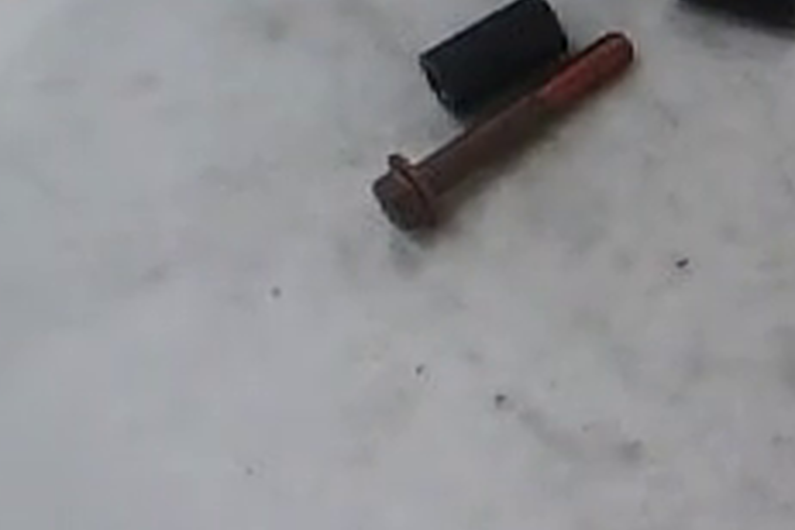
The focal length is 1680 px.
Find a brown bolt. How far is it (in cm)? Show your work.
Position in the image: (418, 187)
Edge pixels: (385, 214), (602, 38)
Size in the image = sqrt((602 - 385)^2 + (214 - 38)^2) = 279 px
Actual size: about 7.0 cm
Distance = focal length * actual size / size in the image = 1680 * 7.0 / 279 = 42.2 cm
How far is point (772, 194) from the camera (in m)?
0.404
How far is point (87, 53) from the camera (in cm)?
44.2
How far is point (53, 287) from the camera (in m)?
0.415
